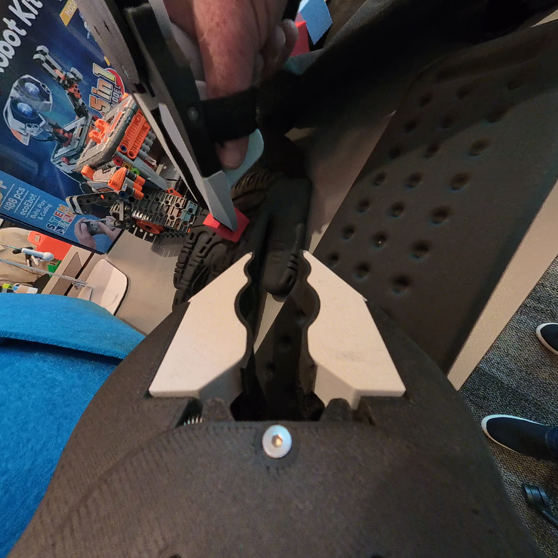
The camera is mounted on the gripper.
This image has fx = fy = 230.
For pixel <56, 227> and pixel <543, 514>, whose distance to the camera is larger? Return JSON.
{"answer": "pixel <543, 514>"}

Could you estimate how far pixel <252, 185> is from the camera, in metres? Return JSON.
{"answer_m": 0.227}

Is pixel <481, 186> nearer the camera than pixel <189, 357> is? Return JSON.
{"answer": false}

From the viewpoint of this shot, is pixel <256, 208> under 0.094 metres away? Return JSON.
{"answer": false}

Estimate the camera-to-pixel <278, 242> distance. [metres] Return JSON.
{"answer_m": 0.190}

